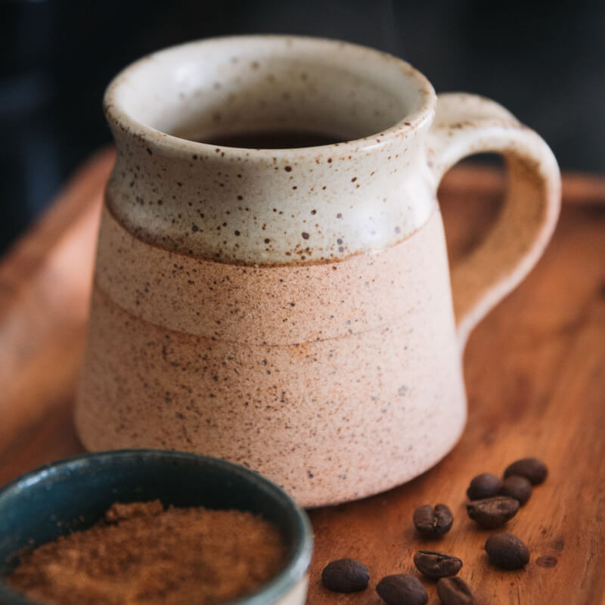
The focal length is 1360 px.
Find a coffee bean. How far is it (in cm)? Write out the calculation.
Pixel: (492, 510)
Edges: (468, 514), (518, 507)
Span in the image = √((518 - 468)² + (514 - 507)²) = 50 px
Actual span ≈ 1.2 cm
Depth = focal length × actual span / span in the image = 1360 × 1.2 / 50 = 32.6 cm
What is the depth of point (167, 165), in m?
0.30
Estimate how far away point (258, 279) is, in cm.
30.5
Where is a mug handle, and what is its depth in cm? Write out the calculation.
Pixel: (517, 209)
Edges: (463, 347), (488, 100)
Span in the image = √((488 - 463)² + (347 - 100)²) = 248 px
Actual span ≈ 6.6 cm
Depth = focal length × actual span / span in the image = 1360 × 6.6 / 248 = 36.2 cm
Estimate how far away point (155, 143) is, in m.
0.30
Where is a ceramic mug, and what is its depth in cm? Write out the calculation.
Pixel: (295, 262)
Edges: (208, 451), (389, 58)
Span in the image = √((389 - 208)² + (451 - 58)²) = 433 px
Actual span ≈ 10.1 cm
Depth = focal length × actual span / span in the image = 1360 × 10.1 / 433 = 31.7 cm
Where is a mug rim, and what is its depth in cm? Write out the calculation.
Pixel: (252, 154)
Edges: (103, 107), (436, 97)
Span in the image = √((436 - 103)² + (107 - 97)²) = 333 px
Actual span ≈ 7.6 cm
Depth = focal length × actual span / span in the image = 1360 × 7.6 / 333 = 31.0 cm
